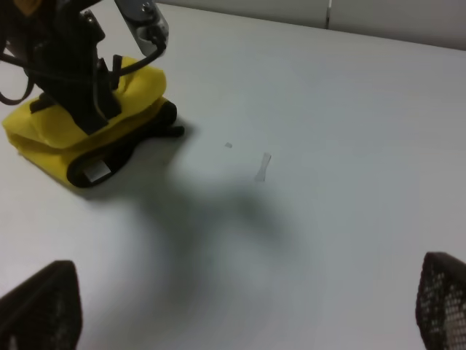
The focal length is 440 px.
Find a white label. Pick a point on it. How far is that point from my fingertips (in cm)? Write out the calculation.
Where the fingertips would meet: pixel (243, 286), depth ≈ 12.0 cm
White label: pixel (97, 170), depth ≈ 45.9 cm
Ahead = object depth − fingertip depth = 45.9 − 12.0 = 33.9 cm
Right of the fingertips ≈ -14.3 cm
Down from the fingertips ≈ -3.5 cm
Distance = √(ahead² + right² + down²) = √(33.9² + (-14.3)² + (-3.5)²) = 37.0 cm
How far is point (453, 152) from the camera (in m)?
0.48
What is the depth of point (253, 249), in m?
0.41
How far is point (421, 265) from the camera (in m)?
0.39
